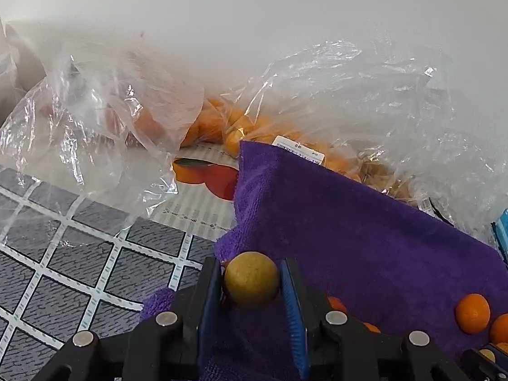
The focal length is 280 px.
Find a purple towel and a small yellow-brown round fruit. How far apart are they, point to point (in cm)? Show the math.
Purple towel: pixel (367, 238), depth: about 24.9 cm
Small yellow-brown round fruit: pixel (252, 279), depth: about 10.6 cm
Offset in the image plane: about 11.4 cm
Depth offset = 24.9 - 10.6 = 14.3 cm
Distance = sqrt(offset in the image plane^2 + depth offset^2) = sqrt(11.4^2 + 14.3^2) = 18.3 cm
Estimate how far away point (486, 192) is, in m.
0.314
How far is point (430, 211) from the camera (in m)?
0.285
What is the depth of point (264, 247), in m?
0.178
